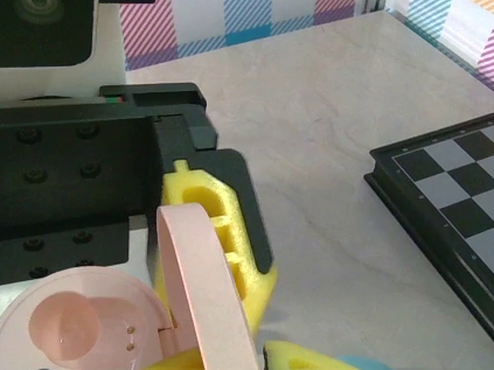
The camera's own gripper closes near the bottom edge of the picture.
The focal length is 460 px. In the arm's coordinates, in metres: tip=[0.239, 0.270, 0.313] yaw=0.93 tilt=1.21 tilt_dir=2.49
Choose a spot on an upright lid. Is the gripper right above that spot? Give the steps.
Upright lid: at (210, 308)
Going straight down, the gripper lands at: (247, 367)
Error right in the picture ≈ -0.005 m
Error up in the picture ≈ -0.003 m
Picture right, in the arm's axes = (cos(yaw), sin(yaw)) = (cos(0.93), sin(0.93)) = (0.598, 0.802)
Picture up, in the arm's axes = (-sin(yaw), cos(yaw)) = (-0.802, 0.598)
Move = error right * picture right + error up * picture up = -0.005 * (0.598, 0.802) + (-0.003) * (-0.802, 0.598) = (-0.001, -0.006) m
Target = tip + move = (0.239, 0.270) + (-0.001, -0.006) = (0.238, 0.264) m
Length of the move = sqrt((-0.001)^2 + (-0.006)^2) = 0.006 m
Lined up (within 0.02 m)? 0.006 < 0.02, so yes
